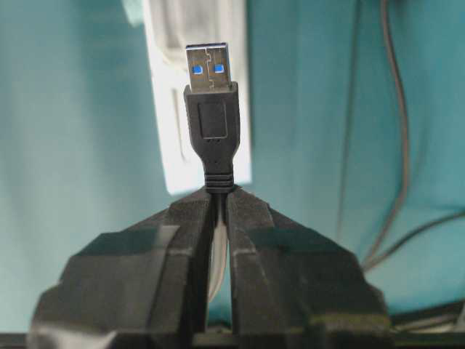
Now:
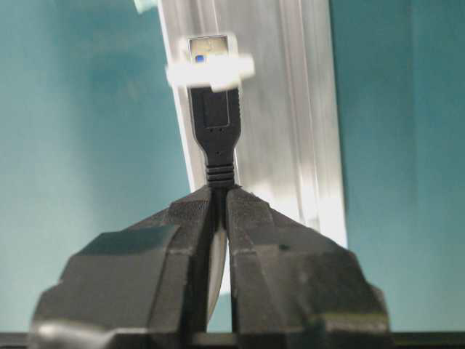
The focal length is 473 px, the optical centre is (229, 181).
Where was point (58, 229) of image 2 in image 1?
[67, 145]
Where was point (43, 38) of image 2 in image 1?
[63, 25]
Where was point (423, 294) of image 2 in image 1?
[293, 192]
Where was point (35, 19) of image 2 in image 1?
[58, 13]
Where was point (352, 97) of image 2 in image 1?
[254, 70]
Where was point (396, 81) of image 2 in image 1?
[281, 62]
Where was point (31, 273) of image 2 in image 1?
[48, 173]
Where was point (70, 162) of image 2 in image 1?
[76, 103]
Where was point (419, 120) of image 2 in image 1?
[294, 85]
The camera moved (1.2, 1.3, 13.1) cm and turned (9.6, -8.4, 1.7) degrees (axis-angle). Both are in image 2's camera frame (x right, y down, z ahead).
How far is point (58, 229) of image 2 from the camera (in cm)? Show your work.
Same point in image 1: (67, 145)
Lens distortion: small
Corrected for the turn = (67, 145) rotated by (-9.6, 8.4, -1.7) degrees = (141, 228)
Disparity in x = 141 − 58 = 83 px
Pixels from centre = 141 − 229 = -88 px
Depth = (focal length × move right − pixels from centre × move ahead) / disparity = (473 × 1.2 − (-88) × 13.1) / 83 = (567.6 − (-1152.8)) / 83 = 1720.4 / 83 = 20.7 cm
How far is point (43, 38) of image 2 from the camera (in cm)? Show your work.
Same point in image 1: (63, 25)
Lens distortion: small
Corrected for the turn = (63, 25) rotated by (-9.6, 8.4, -1.7) degrees = (139, 117)
Disparity in x = 139 − 43 = 96 px
Pixels from centre = 139 − 229 = -90 px
Depth = (focal length × move right − pixels from centre × move ahead) / disparity = (473 × 1.2 − (-90) × 13.1) / 96 = (567.6 − (-1179)) / 96 = 1746.6 / 96 = 18.2 cm
